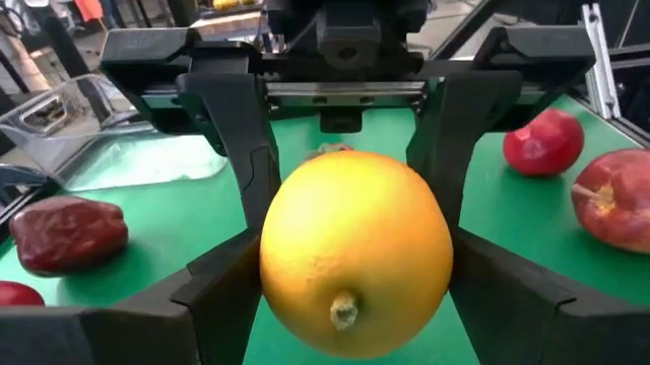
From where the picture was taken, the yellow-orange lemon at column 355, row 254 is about 3.0 inches away.
